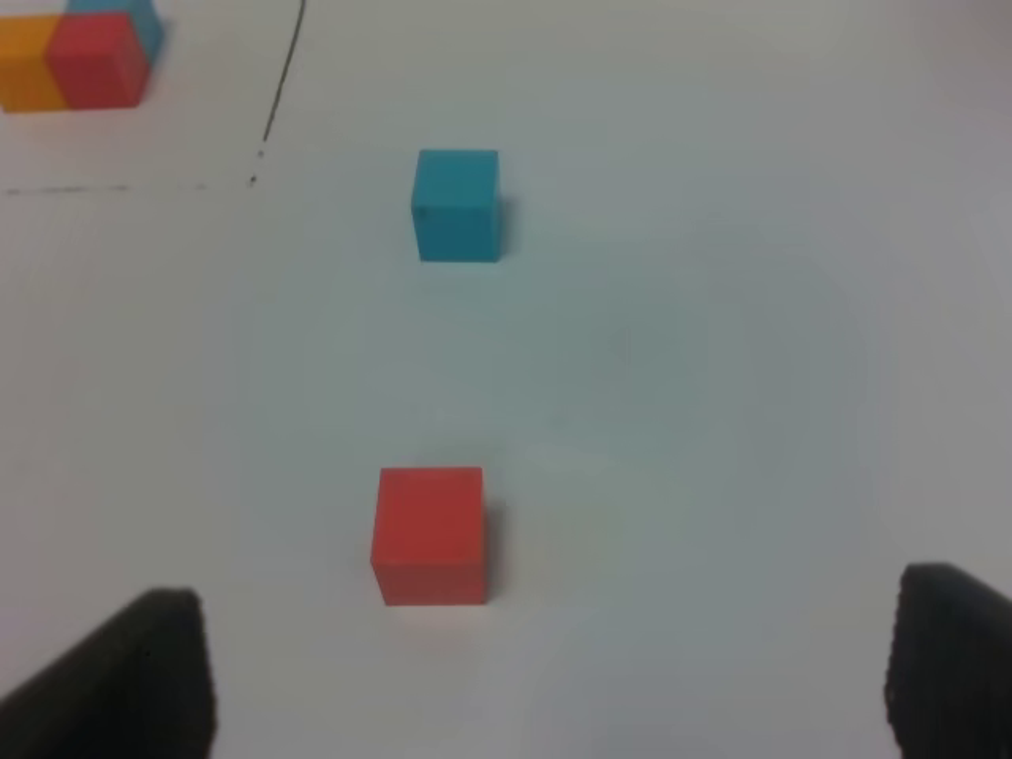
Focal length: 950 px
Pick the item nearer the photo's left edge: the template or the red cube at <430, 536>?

The template

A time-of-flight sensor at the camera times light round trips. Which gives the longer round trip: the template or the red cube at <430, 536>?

The template

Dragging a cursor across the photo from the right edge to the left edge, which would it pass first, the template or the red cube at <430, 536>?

The red cube

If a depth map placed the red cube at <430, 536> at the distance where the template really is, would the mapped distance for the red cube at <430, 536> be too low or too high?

Too high

